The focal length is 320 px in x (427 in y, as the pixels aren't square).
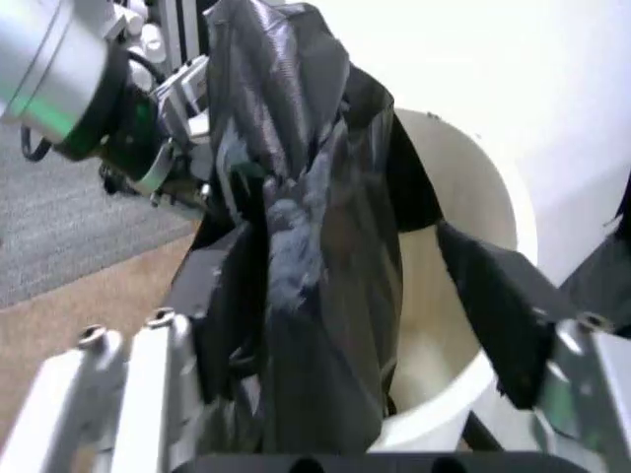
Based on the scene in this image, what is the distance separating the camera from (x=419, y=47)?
0.460 m

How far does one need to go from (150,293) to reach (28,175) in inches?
22.80

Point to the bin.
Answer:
(483,218)

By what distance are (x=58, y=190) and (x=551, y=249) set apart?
1149 mm

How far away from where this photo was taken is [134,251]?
794 mm

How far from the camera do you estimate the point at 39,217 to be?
83.7 cm

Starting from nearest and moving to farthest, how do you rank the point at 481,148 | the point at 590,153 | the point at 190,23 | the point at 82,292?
the point at 481,148, the point at 590,153, the point at 82,292, the point at 190,23

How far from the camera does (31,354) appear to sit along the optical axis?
608 mm

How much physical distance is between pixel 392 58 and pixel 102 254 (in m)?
0.742

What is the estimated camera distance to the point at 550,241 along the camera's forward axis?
35.1 cm

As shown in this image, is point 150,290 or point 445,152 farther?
point 150,290

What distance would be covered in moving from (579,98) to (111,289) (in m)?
0.846

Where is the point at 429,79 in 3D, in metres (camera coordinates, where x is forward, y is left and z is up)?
(0.454, -0.167, 0.169)

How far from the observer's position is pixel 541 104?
34.3 centimetres

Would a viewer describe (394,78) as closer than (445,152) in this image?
No

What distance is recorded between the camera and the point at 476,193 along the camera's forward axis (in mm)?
220

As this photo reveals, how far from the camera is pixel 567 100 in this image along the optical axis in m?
0.324

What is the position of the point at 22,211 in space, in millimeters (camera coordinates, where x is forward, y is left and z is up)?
(845, 776, 51)

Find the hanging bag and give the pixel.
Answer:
(296,247)
